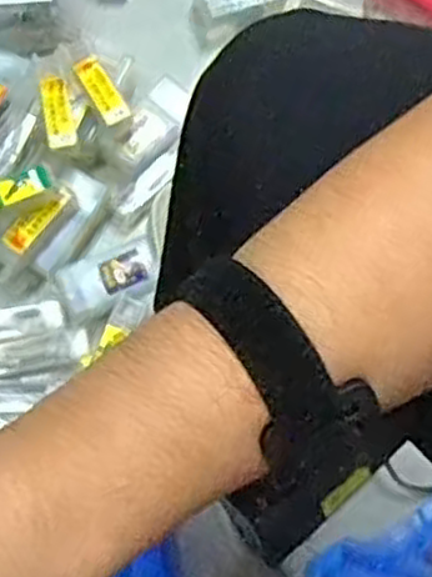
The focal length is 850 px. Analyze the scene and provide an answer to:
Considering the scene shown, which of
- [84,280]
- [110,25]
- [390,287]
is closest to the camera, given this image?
[390,287]

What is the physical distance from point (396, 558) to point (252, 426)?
499 mm

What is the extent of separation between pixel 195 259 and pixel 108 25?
0.46 metres

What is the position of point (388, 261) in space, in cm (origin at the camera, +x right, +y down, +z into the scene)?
(4.9, -0.8, 24.2)

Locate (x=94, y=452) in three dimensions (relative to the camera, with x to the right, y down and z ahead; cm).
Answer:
(-3.2, 4.3, 22.9)

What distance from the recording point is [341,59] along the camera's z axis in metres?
0.38

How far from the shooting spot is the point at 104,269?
0.77 metres

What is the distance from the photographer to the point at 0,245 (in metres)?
0.74

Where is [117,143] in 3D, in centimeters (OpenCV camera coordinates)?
(-9.5, -14.0, 80.6)

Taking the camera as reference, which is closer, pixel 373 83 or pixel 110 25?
pixel 373 83

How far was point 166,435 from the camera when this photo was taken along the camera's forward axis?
230 mm

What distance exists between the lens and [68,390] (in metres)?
0.24

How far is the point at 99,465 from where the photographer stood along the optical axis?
0.23 meters

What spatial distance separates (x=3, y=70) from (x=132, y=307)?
262 millimetres

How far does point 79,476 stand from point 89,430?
1.2 cm

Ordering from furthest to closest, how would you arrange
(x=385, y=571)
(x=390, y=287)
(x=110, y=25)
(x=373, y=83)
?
(x=110, y=25)
(x=385, y=571)
(x=373, y=83)
(x=390, y=287)

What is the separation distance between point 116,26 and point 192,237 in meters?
0.46

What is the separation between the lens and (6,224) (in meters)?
0.75

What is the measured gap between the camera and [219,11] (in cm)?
83.8

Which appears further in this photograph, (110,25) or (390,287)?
(110,25)

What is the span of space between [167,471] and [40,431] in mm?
37

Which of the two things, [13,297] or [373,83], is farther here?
[13,297]

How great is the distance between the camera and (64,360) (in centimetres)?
78.8
